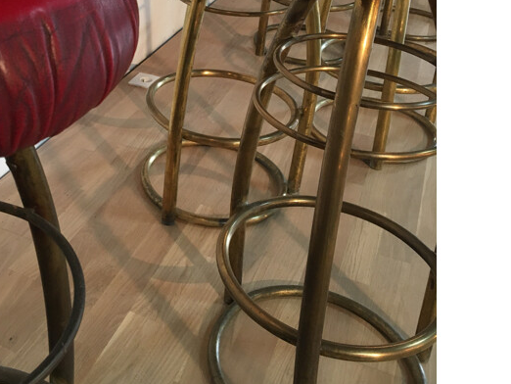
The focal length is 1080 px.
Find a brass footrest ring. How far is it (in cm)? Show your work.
Pixel: (289, 330)
Opposite edges: (220, 234), (436, 332)
Apparent span = √((436 − 220)² + (332 − 234)²) = 237 px
True span ≈ 35.5 cm
Depth = focal length × true span ÷ apparent span = 1080 × 35.5 ÷ 237 = 161.8 cm
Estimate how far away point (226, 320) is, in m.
1.887
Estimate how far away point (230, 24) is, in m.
3.202
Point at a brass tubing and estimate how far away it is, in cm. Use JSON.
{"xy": [191, 47], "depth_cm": 209.0}
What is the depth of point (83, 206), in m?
2.159
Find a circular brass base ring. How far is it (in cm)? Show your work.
Pixel: (197, 216)
Opposite edges: (143, 186), (284, 184)
Apparent span = √((284 − 143)² + (186 − 184)²) = 141 px
True span ≈ 29.4 cm
Depth = focal length × true span ÷ apparent span = 1080 × 29.4 ÷ 141 = 225.2 cm
